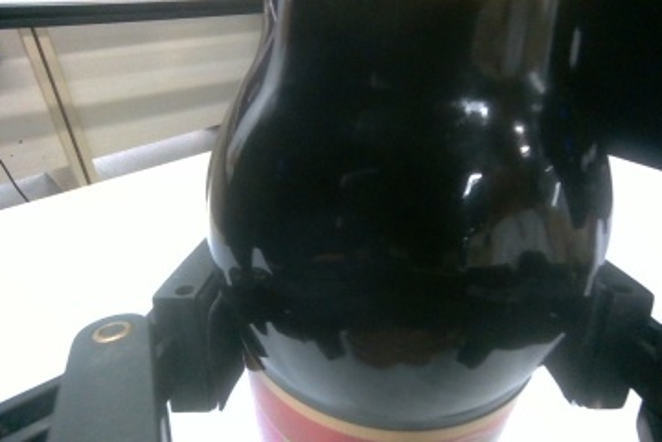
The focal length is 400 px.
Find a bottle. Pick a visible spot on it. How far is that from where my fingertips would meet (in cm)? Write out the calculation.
Where the fingertips would meet: pixel (378, 247), depth ≈ 11.4 cm
Bottle: pixel (410, 188), depth ≈ 5.3 cm
Ahead = object depth − fingertip depth = 5.3 − 11.4 = -6.1 cm
Right of the fingertips ≈ -0.1 cm
Down from the fingertips ≈ -1.2 cm
Distance = √(ahead² + right² + down²) = √((-6.1)² + (-0.1)² + (-1.2)²) = 6.2 cm
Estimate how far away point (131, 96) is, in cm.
134.4
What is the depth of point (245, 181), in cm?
6.1
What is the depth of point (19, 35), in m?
1.07
